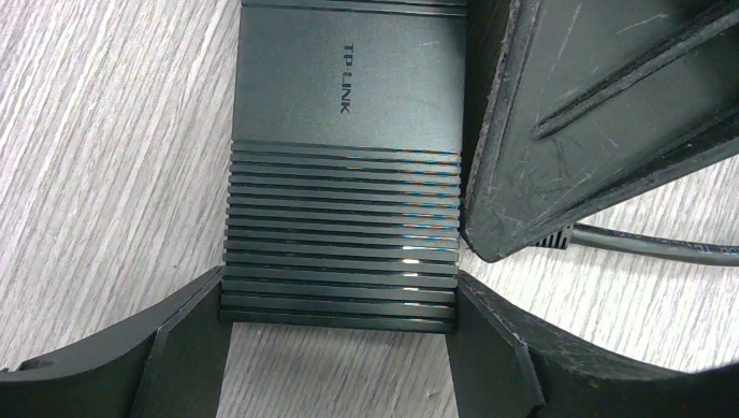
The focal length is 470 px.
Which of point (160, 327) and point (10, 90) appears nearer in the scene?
point (160, 327)

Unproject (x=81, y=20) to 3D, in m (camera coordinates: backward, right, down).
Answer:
(-0.155, -0.100, -0.065)

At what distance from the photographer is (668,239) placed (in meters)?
0.160

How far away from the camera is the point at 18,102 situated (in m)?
0.152

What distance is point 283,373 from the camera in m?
0.149

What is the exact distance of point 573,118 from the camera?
0.366 ft

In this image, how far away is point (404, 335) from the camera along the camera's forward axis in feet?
0.499

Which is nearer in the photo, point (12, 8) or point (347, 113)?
point (347, 113)

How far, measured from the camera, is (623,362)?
76mm

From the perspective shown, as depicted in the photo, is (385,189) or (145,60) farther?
(145,60)

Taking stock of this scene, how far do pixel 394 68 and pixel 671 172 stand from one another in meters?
0.072

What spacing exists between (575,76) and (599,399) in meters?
0.077

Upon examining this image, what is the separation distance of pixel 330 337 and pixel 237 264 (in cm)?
4.4

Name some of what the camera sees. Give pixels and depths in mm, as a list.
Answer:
- switch [347,92]: 129 mm

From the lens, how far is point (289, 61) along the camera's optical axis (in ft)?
0.424

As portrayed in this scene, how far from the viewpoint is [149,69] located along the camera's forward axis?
0.510 feet

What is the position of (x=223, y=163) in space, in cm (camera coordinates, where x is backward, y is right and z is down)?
(-15.4, -4.9, -1.5)

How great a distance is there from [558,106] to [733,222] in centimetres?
9.7
